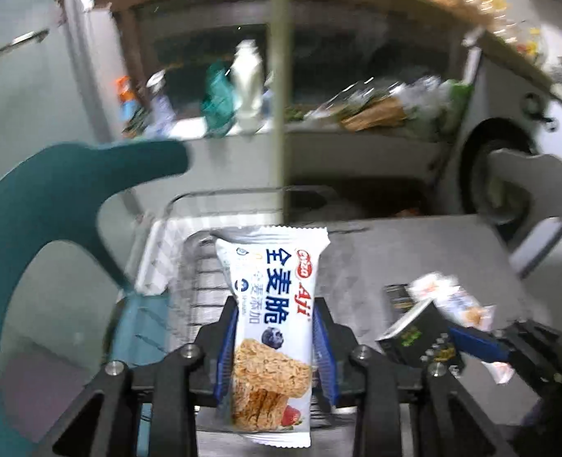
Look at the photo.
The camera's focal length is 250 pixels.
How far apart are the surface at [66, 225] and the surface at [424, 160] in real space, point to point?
117.2 cm

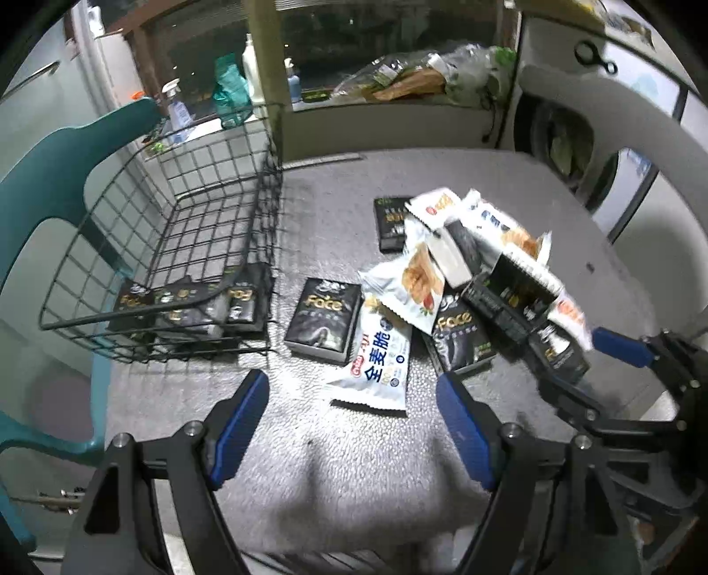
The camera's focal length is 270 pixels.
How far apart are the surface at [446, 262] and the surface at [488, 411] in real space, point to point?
14.0 cm

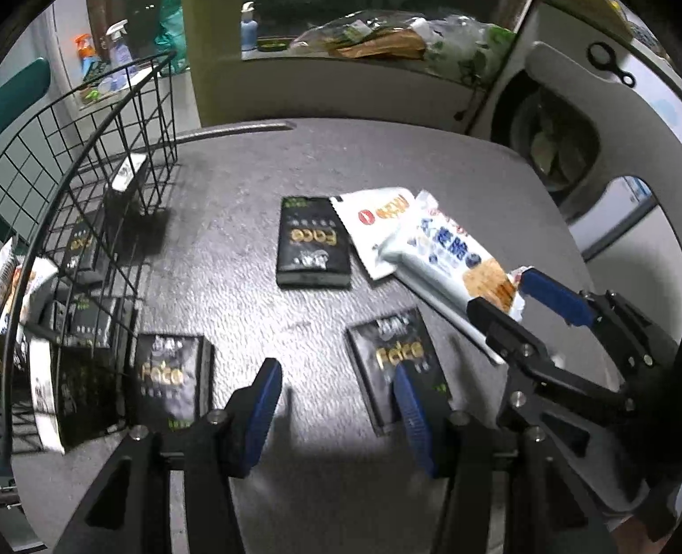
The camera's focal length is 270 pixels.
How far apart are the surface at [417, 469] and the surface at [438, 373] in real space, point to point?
6.5 cm

